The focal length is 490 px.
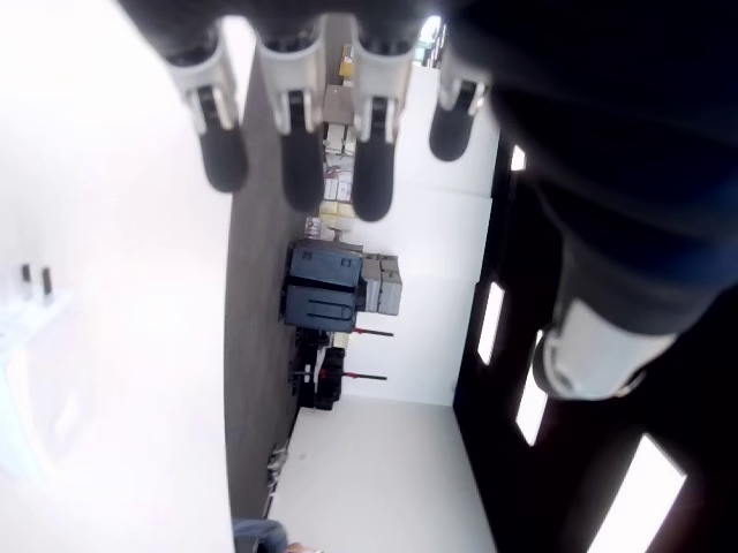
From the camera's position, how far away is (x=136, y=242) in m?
0.273

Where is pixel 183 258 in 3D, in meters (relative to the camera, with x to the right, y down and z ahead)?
(-0.144, -0.016, 0.359)

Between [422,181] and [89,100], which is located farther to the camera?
[422,181]

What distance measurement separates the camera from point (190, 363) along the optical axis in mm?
404

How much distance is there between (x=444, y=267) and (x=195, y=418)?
5.337 m

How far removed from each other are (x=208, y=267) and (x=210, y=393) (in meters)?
0.141

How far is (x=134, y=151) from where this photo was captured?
24.7 cm

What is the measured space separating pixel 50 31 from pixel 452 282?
18.433 ft

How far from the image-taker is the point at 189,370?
0.403m

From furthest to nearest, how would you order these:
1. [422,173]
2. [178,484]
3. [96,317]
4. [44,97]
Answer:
[422,173]
[178,484]
[96,317]
[44,97]

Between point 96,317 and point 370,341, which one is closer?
point 96,317

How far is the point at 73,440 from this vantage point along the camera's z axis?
0.672ft

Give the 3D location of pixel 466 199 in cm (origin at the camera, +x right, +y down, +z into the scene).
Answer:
(116.6, -92.1, 553.5)

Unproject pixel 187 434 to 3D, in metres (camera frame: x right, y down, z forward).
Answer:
(-0.167, 0.146, 0.406)

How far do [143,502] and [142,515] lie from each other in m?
0.011

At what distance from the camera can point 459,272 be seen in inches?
223.45

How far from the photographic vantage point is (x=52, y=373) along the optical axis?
7.36 inches

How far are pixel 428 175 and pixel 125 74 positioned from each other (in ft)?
17.816

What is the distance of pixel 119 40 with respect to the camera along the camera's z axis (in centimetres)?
19.6

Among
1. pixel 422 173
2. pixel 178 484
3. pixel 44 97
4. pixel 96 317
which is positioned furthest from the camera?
pixel 422 173

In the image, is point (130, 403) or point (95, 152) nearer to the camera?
point (95, 152)

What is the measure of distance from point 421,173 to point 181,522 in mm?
5332

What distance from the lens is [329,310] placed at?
4.299 m
